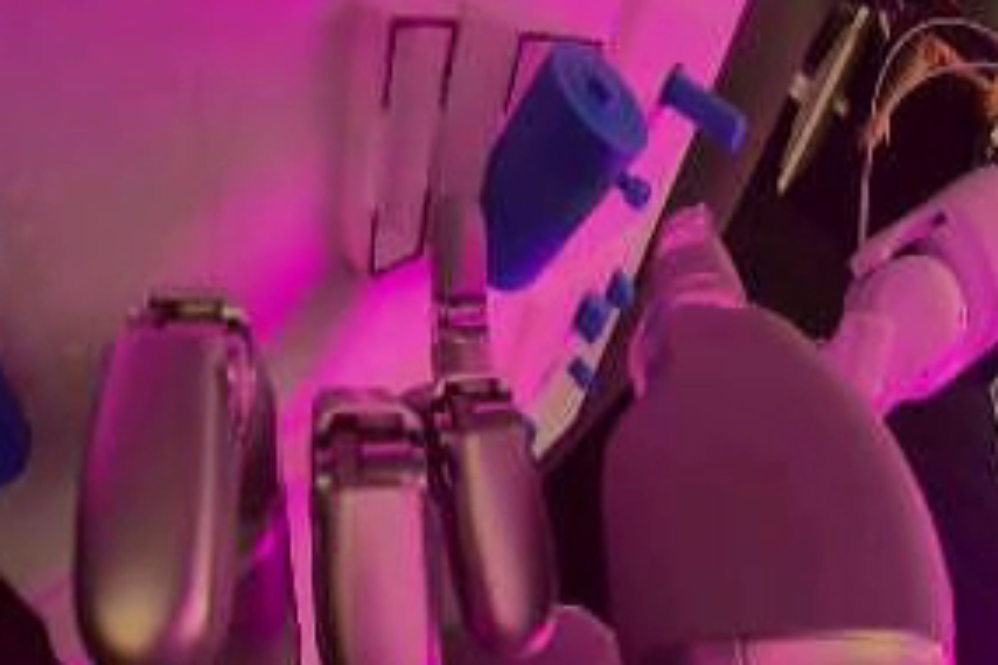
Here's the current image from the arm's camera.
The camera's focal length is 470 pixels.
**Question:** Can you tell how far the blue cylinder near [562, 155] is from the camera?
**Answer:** The blue cylinder near [562, 155] sits about 11.5 cm away.

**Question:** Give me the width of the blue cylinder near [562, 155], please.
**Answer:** Approximately 3.1 cm.

